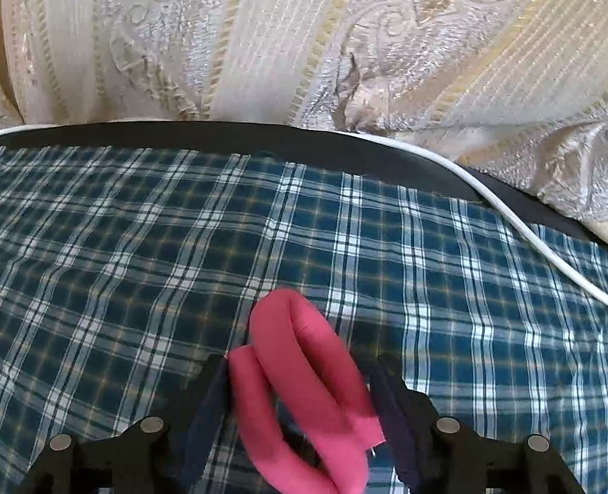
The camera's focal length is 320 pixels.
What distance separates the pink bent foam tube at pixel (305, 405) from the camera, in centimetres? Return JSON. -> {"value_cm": 9.6}
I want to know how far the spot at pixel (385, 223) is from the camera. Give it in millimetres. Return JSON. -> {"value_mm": 184}
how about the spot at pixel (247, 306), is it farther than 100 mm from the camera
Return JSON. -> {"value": true}
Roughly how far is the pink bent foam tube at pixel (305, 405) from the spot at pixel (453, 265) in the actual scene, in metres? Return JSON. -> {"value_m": 0.119}
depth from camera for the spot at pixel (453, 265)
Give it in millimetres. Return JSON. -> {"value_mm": 170}
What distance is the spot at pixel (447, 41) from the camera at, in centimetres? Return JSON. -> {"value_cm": 15.2}
